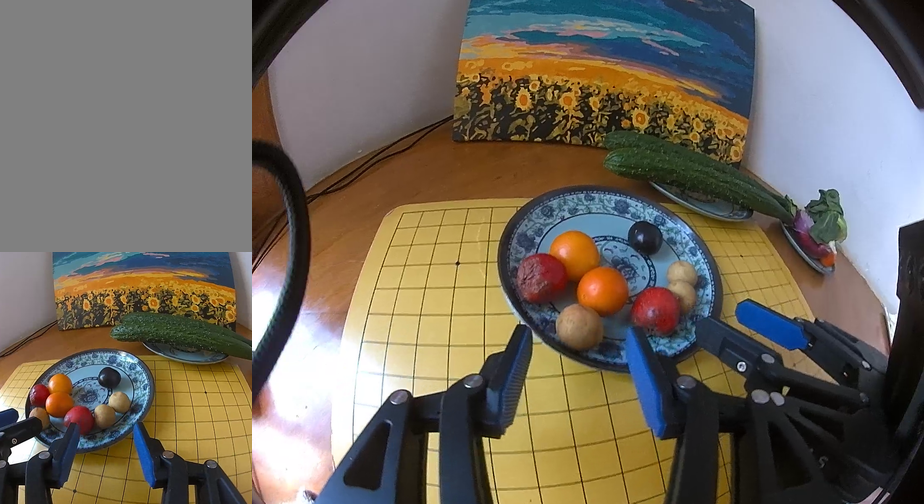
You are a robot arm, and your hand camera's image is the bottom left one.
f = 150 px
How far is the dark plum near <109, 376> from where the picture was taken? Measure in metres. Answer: Depth: 0.188 m.
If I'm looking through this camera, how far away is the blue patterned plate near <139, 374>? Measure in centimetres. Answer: Maybe 20.4 cm.
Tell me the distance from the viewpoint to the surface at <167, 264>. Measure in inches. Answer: 10.7 in.
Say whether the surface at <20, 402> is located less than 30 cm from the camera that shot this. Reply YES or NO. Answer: YES
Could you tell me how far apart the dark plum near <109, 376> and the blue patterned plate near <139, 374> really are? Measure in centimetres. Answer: Looks like 4.2 cm.
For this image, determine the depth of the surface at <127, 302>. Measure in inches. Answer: 13.2 in.
